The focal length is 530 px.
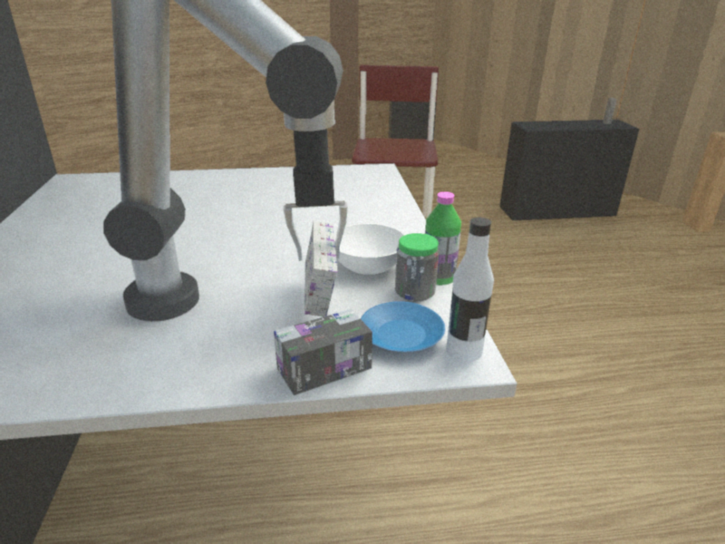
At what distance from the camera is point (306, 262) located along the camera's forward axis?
996 mm

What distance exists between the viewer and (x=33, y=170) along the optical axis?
1.474 m

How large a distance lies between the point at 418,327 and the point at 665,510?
3.519 feet

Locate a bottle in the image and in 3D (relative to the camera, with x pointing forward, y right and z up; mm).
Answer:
(446,237), at (1003, 158, 66)

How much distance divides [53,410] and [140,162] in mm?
382

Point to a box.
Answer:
(323, 351)

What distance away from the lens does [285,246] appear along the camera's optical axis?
1.201 m

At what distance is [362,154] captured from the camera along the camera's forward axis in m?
2.751

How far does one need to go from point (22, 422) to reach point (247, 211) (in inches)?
29.75

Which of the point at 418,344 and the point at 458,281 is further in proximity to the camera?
the point at 418,344

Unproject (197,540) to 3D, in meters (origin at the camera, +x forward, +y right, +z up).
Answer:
(1.374, -0.428, -0.695)

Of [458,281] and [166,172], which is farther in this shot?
[166,172]

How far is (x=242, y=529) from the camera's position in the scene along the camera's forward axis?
4.606 feet

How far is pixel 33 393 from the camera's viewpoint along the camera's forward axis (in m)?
0.779

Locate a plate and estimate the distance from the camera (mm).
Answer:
(404,325), 927 mm

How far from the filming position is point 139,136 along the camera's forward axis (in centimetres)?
80.1

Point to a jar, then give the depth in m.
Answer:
[416, 267], 0.960 m

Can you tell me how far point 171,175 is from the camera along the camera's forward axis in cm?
160.8

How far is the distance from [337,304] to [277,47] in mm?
458

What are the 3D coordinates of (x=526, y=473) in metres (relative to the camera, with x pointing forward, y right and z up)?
(1.566, 0.482, -0.594)

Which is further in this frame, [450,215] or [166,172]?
[450,215]
